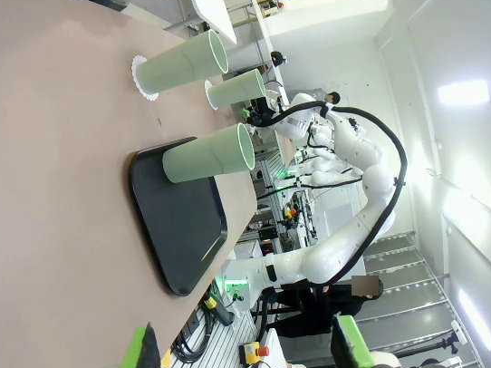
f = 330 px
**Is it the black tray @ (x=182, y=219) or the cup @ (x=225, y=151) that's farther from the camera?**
the black tray

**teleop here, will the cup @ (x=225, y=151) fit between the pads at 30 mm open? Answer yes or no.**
no

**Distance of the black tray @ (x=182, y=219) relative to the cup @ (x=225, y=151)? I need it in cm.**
around 16.8 cm

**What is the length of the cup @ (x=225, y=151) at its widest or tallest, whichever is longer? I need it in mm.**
around 173 mm

